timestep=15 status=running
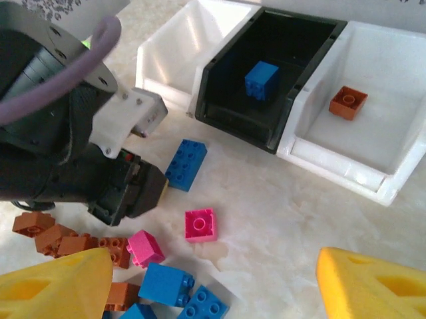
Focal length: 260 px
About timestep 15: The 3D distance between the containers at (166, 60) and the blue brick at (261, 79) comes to 163 mm.
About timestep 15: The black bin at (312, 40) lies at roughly 347 mm from the camera.
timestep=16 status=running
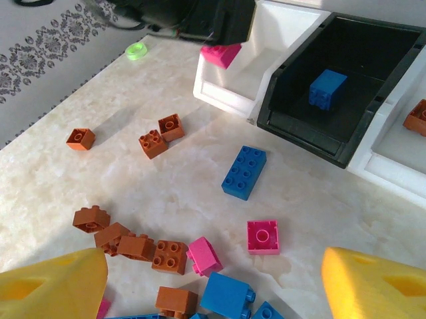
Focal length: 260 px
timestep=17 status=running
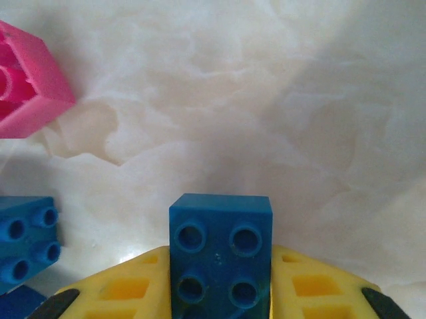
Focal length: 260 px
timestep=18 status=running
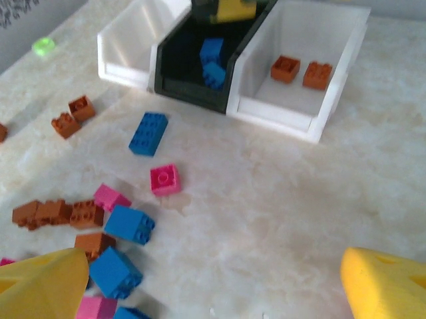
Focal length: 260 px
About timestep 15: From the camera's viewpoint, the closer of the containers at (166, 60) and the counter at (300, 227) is the counter.
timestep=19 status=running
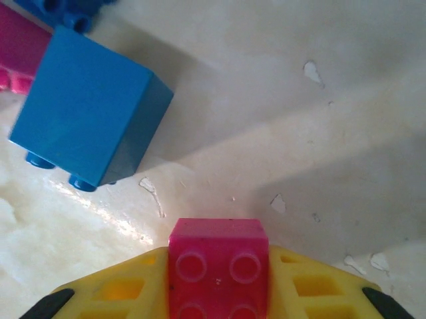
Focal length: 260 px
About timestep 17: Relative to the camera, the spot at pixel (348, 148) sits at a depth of 98 mm.
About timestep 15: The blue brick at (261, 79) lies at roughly 353 mm from the camera.
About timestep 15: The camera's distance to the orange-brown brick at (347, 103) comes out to 315 mm.
